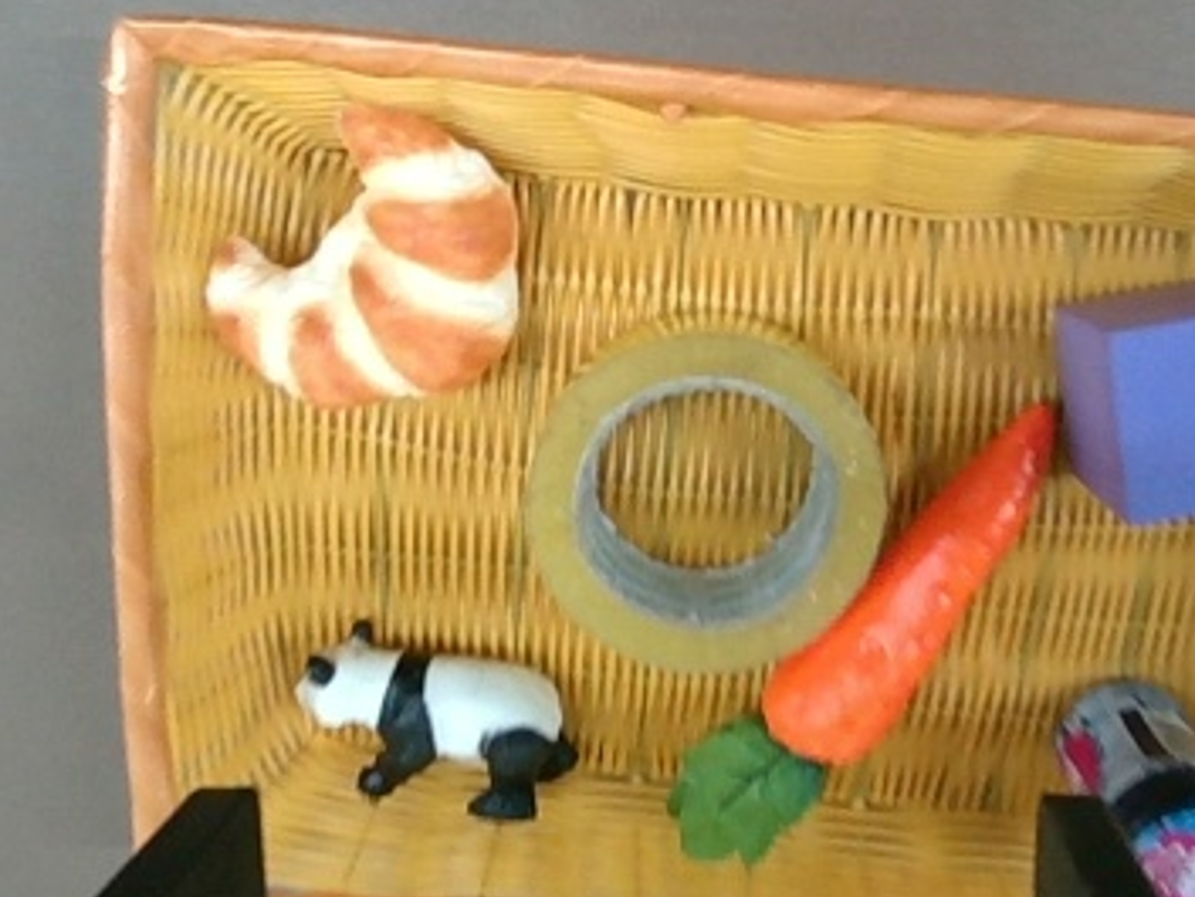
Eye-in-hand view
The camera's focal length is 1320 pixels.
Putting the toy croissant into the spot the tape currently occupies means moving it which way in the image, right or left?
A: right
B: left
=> A: right
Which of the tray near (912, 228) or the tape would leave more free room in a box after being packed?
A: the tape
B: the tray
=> A: the tape
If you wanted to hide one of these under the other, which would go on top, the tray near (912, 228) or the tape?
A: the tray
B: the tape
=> A: the tray
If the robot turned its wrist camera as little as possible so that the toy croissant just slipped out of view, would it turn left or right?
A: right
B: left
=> A: right
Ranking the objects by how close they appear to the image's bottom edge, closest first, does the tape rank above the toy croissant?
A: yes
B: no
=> A: yes
